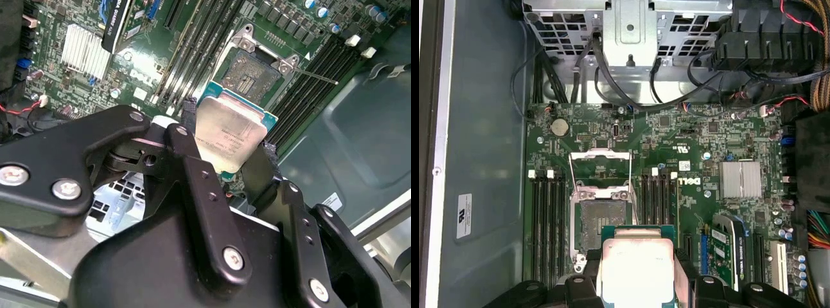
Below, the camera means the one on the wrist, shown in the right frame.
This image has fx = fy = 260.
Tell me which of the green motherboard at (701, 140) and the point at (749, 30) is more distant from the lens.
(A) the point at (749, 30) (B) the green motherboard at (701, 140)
B
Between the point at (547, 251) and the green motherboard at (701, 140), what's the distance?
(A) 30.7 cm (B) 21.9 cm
B
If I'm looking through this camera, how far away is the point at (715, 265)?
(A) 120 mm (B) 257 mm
B
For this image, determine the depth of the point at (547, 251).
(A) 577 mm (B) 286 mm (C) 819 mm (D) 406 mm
B
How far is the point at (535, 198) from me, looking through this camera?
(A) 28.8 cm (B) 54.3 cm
A
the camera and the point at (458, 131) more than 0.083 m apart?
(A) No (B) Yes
B
